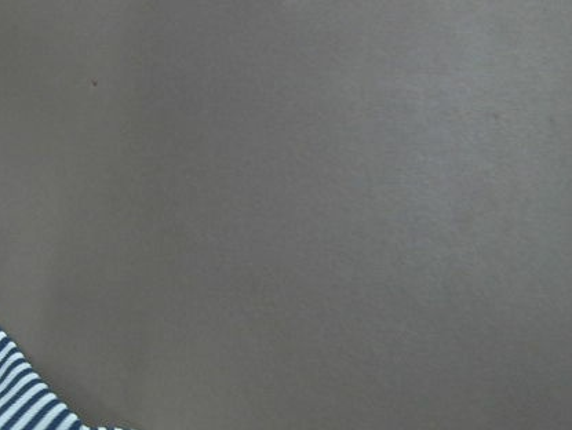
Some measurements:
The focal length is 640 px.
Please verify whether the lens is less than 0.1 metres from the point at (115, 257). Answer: Nope
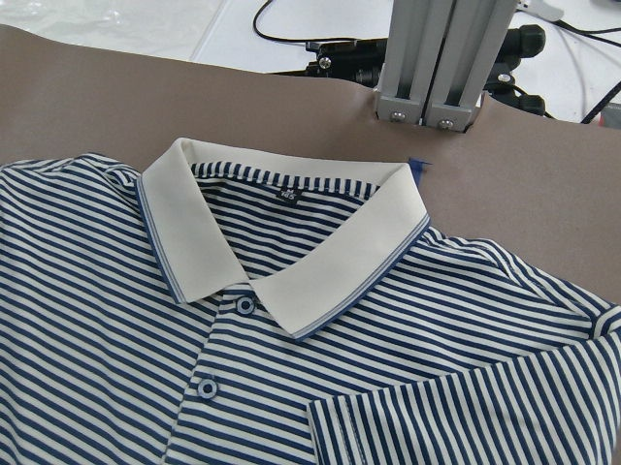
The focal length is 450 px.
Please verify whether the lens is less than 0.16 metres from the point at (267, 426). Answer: Nope
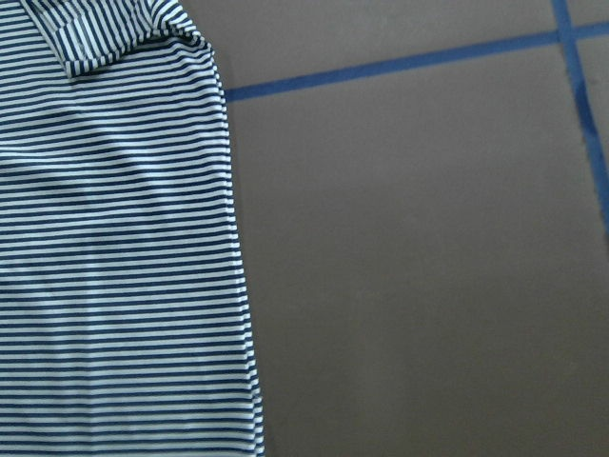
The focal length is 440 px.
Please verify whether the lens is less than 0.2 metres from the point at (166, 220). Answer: Nope
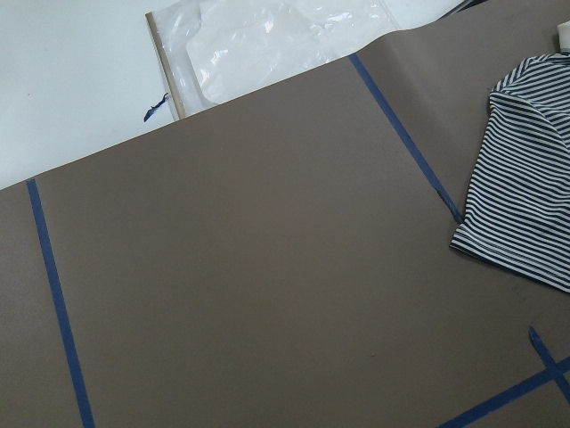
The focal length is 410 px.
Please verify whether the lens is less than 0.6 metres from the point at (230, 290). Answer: Yep
